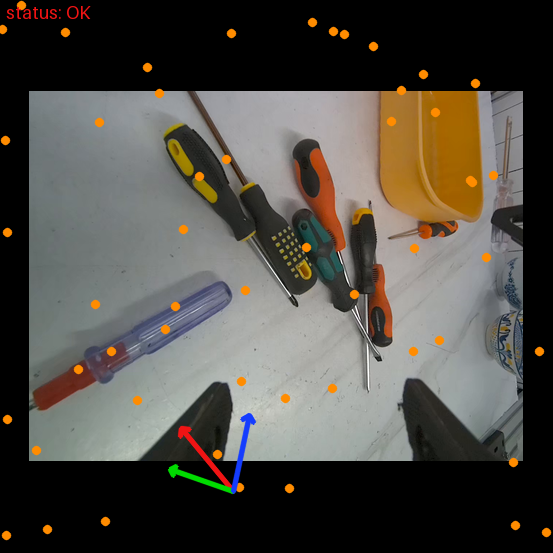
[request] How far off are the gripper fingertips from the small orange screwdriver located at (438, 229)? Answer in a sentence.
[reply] The straight-line distance between the gripper tips and the small orange screwdriver located at (438, 229) is 0.336 m.
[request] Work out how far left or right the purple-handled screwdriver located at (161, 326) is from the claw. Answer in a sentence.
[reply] The left/right displacement of the purple-handled screwdriver located at (161, 326) relative to the tool tip is 0.089 m to the left.
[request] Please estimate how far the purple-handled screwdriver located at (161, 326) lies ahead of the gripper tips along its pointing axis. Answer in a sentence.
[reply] Along the gripper's pointing direction, the purple-handled screwdriver located at (161, 326) lies ahead of the fingertips by 0.051 m.
